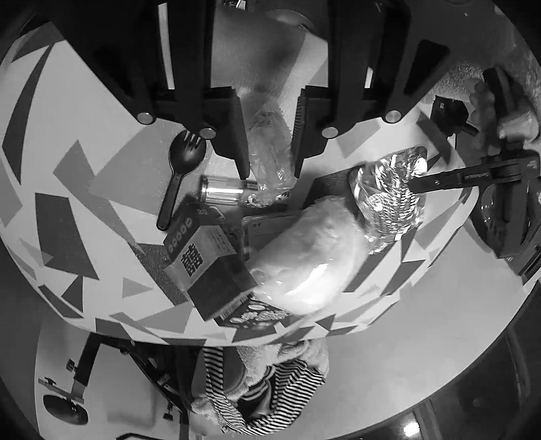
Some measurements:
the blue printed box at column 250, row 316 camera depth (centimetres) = 22.4
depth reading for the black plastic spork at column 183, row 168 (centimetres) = 15.5
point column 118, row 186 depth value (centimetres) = 14.9
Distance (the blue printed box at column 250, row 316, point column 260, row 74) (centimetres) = 23.9
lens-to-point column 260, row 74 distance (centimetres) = 12.4
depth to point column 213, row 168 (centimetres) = 16.5
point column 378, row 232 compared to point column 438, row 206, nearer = point column 378, row 232
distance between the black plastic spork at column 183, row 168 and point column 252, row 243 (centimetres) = 9.5
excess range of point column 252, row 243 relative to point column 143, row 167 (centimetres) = 5.3
